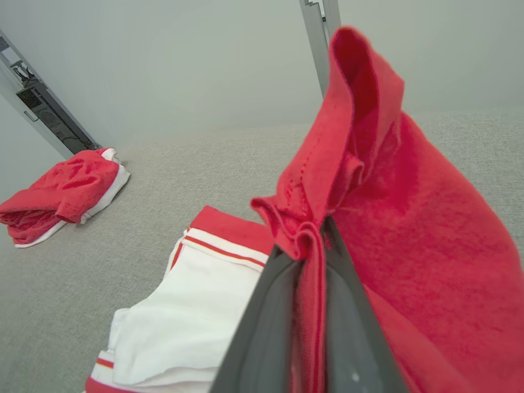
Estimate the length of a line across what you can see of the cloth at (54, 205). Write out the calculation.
True size ≈ 18.3 cm
Edge pixels: (11, 236), (117, 160)
Size in the image = √((117 - 11)² + (236 - 160)²) = 130 px
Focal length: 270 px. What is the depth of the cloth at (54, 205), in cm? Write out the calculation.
Distance from the camera = focal length × true size / size in the image = 270 × 18.3 / 130 = 38.0 cm
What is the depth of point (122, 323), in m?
0.192
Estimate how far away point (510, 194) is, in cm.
21.2
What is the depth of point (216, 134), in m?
0.467
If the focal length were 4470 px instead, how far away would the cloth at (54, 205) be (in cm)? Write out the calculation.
Distance from the camera = focal length × true size / size in the image = 4470 × 18.3 / 130 = 629.2 cm
